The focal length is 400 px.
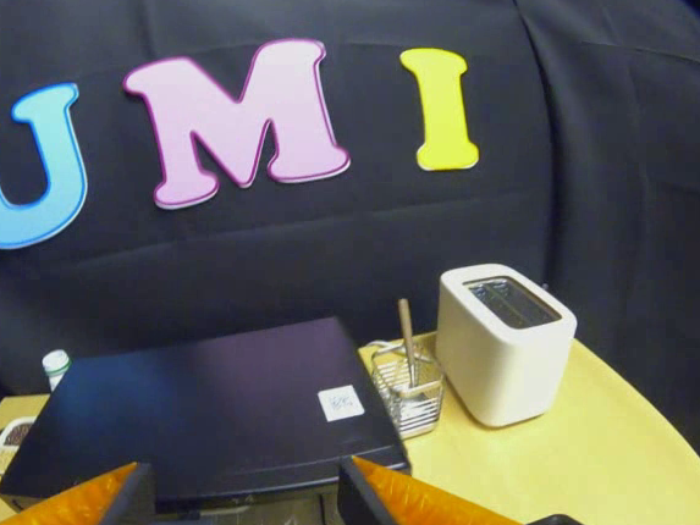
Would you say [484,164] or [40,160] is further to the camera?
[484,164]

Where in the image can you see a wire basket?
(409,391)

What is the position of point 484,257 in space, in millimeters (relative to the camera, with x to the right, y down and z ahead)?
(345, -23, 983)

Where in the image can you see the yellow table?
(602, 460)

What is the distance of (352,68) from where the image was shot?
2.433 ft

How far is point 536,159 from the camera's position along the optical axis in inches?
38.02

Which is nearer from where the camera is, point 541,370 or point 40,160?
point 541,370

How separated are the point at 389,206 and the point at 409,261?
6.03 inches

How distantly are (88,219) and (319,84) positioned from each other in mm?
548

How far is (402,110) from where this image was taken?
0.80 m

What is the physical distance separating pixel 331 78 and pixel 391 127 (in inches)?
6.61

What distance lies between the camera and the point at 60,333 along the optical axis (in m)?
0.69

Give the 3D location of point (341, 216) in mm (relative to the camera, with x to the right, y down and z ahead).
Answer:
(-15, -108, 825)

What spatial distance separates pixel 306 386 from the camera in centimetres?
32.9

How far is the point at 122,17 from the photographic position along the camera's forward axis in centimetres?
55.2

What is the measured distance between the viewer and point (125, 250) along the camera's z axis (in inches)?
27.33

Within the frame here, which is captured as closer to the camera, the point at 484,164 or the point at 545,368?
the point at 545,368

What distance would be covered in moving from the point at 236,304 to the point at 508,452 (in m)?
0.61

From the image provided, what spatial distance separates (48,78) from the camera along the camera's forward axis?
53.3cm

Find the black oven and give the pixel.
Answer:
(205, 418)
